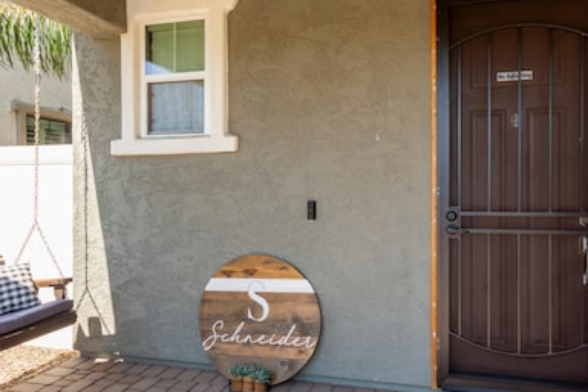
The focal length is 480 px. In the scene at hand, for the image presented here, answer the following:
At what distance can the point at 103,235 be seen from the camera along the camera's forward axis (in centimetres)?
401

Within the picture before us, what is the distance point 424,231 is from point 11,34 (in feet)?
16.1

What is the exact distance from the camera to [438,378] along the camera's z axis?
3.21 meters

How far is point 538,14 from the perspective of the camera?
9.91 feet

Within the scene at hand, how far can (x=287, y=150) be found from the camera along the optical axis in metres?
3.51

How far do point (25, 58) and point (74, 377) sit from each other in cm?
360

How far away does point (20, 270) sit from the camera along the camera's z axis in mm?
3826

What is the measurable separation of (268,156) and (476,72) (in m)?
1.56

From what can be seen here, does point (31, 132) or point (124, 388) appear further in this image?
point (31, 132)

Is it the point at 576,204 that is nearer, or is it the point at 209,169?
the point at 576,204

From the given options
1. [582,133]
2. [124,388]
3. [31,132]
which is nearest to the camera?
[582,133]

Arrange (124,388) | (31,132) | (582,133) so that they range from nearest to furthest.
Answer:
(582,133)
(124,388)
(31,132)

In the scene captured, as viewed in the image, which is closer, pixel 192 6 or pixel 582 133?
pixel 582 133

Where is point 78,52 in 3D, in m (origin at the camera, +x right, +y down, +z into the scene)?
(-1.77, -1.19, 4.06)

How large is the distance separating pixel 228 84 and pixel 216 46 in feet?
0.97

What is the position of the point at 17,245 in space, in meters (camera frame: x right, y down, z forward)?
(-2.97, 0.53, 5.35)

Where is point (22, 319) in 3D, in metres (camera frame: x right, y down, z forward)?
(-1.82, 0.83, 3.34)

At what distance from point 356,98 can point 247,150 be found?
0.90m

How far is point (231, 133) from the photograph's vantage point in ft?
12.0

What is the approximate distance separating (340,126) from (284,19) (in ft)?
2.95

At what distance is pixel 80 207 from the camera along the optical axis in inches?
161

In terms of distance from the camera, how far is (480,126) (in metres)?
3.13

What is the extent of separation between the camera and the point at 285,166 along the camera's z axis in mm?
3522
